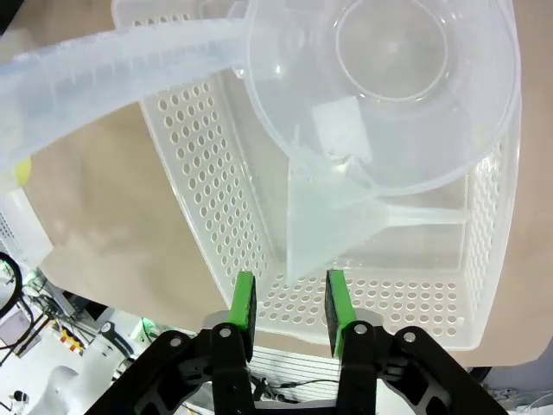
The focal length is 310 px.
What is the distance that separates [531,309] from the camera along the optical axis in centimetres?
23.9

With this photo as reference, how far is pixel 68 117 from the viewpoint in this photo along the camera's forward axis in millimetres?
81

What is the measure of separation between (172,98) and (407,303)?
0.811 ft

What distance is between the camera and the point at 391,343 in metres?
0.097

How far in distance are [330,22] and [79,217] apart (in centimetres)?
47.9

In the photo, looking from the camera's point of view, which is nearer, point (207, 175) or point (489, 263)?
point (489, 263)

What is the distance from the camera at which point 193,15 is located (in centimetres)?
21.6

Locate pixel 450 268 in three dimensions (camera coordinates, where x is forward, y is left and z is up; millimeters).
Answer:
(254, -158, -52)

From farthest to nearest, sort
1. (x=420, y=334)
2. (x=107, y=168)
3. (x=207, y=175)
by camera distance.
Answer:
(x=107, y=168), (x=207, y=175), (x=420, y=334)

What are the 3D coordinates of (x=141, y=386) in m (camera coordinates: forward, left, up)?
(0.076, 0.041, -0.052)

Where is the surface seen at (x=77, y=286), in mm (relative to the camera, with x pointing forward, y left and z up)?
(660, 507, -190)

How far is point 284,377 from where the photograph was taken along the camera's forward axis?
0.775 m

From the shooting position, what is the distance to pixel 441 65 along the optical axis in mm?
175

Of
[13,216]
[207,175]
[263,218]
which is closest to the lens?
[207,175]

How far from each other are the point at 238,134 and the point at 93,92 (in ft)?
0.591

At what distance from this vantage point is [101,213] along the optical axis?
16.48 inches

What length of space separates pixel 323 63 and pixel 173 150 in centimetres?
12.3

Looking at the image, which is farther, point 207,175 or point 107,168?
point 107,168

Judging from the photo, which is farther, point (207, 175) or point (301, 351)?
point (301, 351)

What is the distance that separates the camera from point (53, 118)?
7.5 centimetres

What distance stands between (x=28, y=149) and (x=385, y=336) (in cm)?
13.4

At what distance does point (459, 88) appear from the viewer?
0.178 m

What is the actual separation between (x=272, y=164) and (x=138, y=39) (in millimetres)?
178
